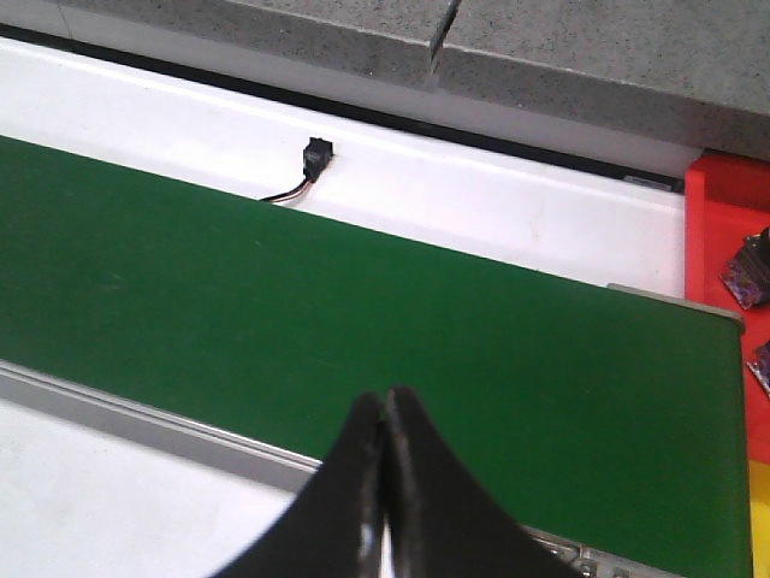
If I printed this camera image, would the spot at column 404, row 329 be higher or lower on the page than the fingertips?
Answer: Higher
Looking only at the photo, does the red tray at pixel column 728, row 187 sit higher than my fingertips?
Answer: Yes
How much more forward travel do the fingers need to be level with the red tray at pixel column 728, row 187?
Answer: 35.8 centimetres
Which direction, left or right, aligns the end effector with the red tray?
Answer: Right
